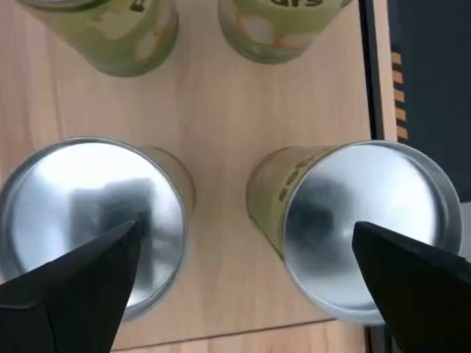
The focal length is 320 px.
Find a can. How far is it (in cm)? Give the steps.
Position in the image: (93, 182)
Edge pixels: (2, 186), (185, 249)
Size in pixels = sqrt((185 - 2)^2 + (249 - 186)^2) = 194 px
Actual size ≈ 6.5 cm
Depth = focal length * actual size / size in pixels = 320 * 6.5 / 194 = 10.7 cm
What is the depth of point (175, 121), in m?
0.208
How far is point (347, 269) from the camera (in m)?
0.121
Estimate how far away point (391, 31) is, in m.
0.240
